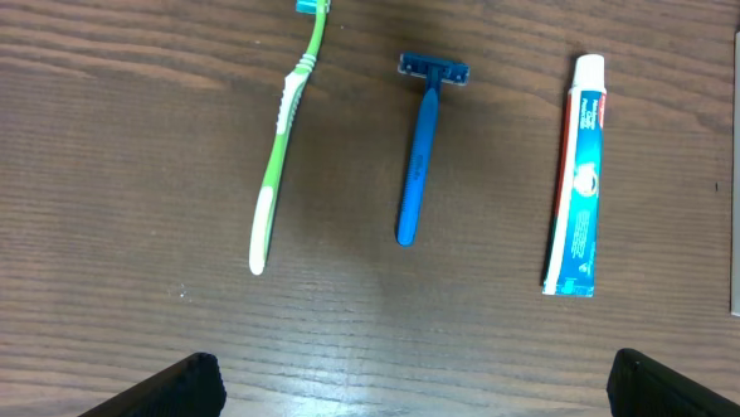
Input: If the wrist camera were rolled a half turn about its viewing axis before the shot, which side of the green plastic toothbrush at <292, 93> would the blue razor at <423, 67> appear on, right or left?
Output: left
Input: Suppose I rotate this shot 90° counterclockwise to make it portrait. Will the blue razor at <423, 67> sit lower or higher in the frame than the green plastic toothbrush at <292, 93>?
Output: higher
